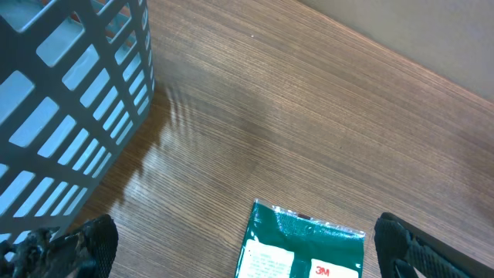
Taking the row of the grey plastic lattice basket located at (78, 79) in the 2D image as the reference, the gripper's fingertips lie below it.
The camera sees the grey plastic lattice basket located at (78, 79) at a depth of 0.14 m.
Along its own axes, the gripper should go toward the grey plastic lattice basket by 0.10 m to the left and 0.04 m up.
